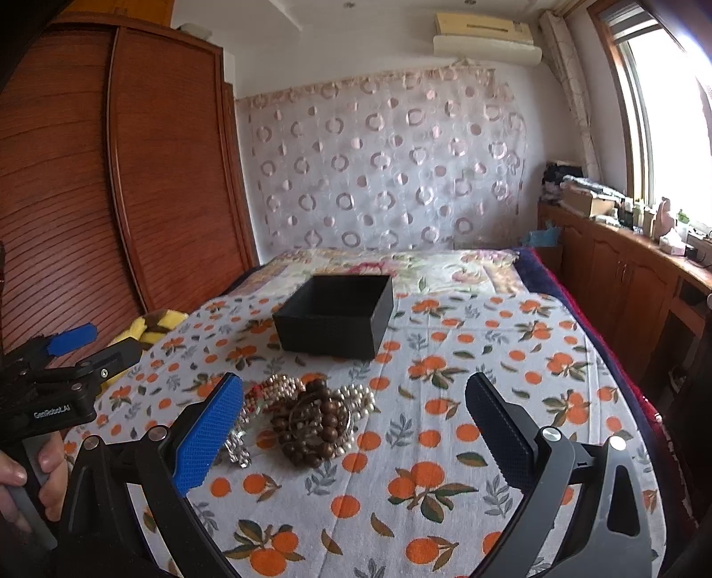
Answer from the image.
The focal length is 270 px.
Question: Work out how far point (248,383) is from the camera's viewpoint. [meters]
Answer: 0.299

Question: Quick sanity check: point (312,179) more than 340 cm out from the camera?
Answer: no

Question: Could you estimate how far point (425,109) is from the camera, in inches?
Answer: 65.7

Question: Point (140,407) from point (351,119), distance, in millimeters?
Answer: 2215

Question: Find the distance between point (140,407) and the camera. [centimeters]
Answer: 25.7

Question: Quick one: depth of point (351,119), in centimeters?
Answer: 181.6

